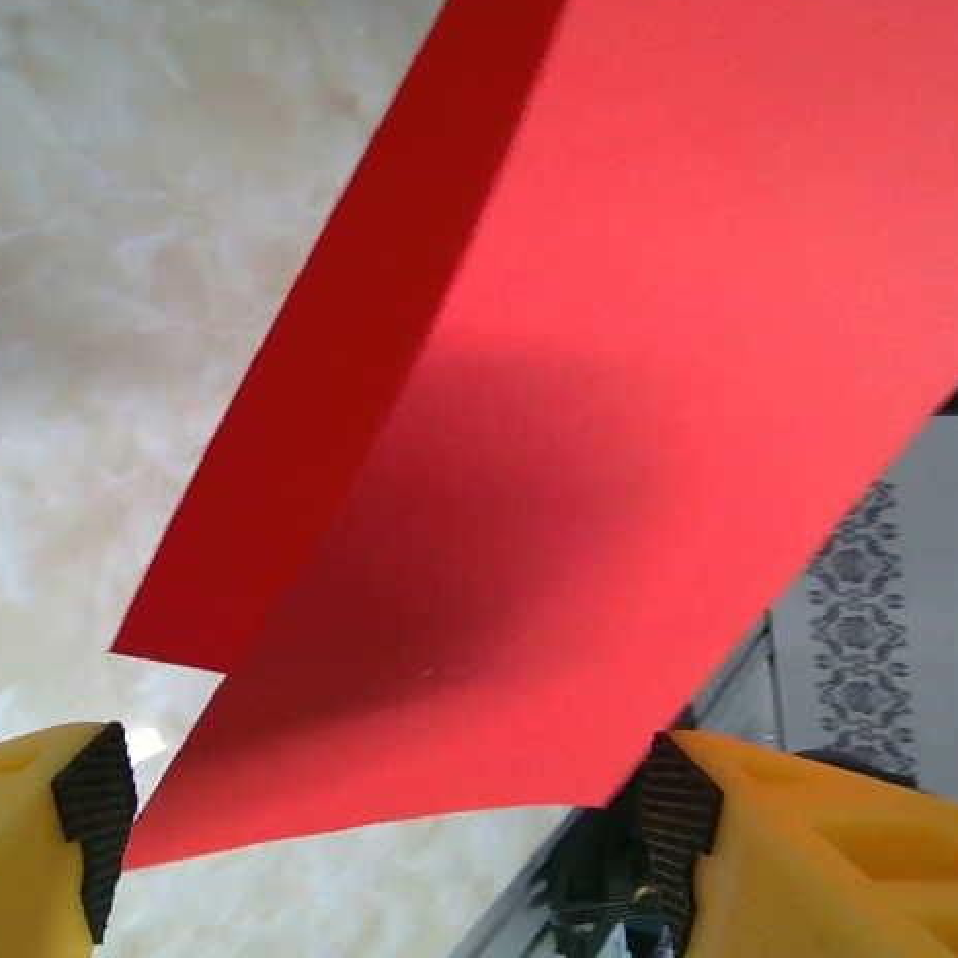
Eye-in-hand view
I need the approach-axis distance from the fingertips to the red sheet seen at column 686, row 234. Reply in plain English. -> Estimated 1.7 centimeters.
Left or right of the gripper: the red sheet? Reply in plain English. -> I'd say right.
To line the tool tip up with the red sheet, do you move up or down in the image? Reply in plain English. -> Up, in the image.
